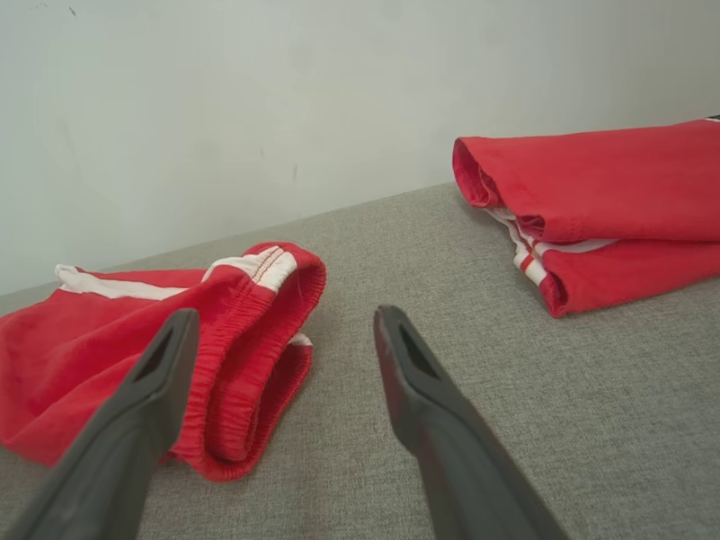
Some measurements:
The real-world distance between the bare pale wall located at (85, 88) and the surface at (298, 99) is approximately 24.3 centimeters.
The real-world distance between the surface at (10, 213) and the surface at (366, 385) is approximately 58.9 centimeters.
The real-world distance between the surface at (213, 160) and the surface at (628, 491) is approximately 49.2 centimeters.
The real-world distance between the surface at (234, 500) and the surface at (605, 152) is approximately 27.7 centimeters.
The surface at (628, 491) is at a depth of 15.5 centimeters.
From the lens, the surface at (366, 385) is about 20.8 centimeters away.
